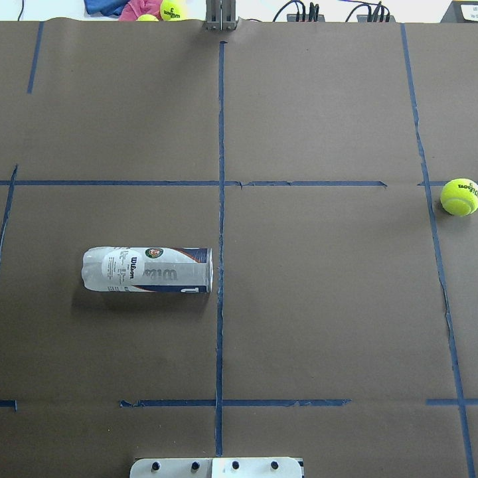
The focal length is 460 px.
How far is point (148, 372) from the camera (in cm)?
77.0
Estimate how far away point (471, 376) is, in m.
0.774
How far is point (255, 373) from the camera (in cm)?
77.0
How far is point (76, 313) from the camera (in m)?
0.804
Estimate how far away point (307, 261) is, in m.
0.846
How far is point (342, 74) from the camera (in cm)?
98.8
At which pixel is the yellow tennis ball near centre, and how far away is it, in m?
(461, 196), 0.824 m
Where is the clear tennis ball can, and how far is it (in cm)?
(105, 268), 76.2 cm
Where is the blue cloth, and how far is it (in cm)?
(113, 8), 117.1 cm
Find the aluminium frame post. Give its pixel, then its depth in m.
(220, 14), 0.990 m
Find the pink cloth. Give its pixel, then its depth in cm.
(133, 9), 115.8 cm
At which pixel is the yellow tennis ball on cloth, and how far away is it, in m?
(170, 10), 1.117 m
